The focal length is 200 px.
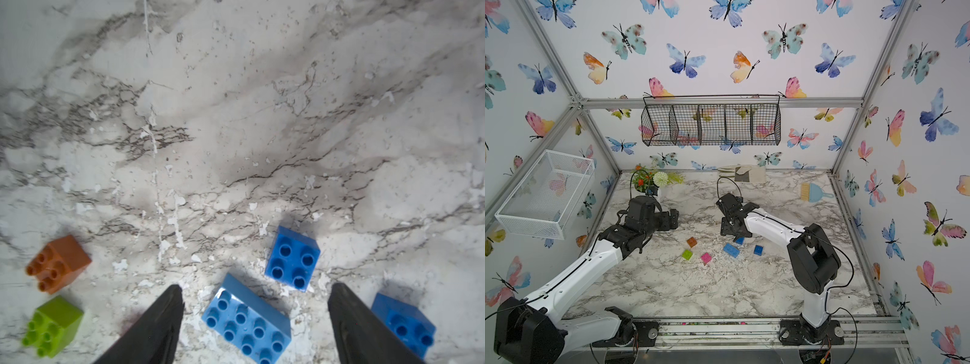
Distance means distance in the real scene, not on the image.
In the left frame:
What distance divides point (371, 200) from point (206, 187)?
0.421 ft

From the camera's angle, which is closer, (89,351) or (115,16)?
(115,16)

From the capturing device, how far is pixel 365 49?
14.1 cm

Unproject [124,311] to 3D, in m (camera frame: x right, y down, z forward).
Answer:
(-0.108, 0.111, 0.193)

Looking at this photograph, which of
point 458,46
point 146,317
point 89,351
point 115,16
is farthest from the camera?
point 89,351

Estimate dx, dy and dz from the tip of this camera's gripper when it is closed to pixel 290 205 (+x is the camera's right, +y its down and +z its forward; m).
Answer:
(0.033, -0.033, 0.064)

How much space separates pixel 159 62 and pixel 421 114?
201 millimetres

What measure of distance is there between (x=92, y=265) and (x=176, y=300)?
0.150 m

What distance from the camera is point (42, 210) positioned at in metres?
0.199

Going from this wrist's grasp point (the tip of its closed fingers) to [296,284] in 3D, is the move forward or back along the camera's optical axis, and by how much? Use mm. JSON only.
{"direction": "forward", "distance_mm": 47}

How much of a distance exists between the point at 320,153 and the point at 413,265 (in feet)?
0.344

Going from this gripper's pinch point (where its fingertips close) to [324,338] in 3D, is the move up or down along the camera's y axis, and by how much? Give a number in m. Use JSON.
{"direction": "down", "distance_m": 0.068}

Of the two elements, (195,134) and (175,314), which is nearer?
(175,314)

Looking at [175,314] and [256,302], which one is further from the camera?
[256,302]

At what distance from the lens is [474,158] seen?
134 mm

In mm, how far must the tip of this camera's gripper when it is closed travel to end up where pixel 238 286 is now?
75

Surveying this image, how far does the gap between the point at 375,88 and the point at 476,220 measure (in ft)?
0.371

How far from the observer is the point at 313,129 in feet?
0.498

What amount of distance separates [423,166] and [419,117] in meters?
0.032

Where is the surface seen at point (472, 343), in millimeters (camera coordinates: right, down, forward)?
(172, 113, 144)

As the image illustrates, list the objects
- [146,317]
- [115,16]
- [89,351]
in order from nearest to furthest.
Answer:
1. [146,317]
2. [115,16]
3. [89,351]

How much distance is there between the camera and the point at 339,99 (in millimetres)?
147

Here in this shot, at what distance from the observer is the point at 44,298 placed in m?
0.207

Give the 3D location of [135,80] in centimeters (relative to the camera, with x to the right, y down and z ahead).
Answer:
(-8.8, -7.8, 17.3)

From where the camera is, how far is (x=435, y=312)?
0.147 m

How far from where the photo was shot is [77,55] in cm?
18.0

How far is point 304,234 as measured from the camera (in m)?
0.159
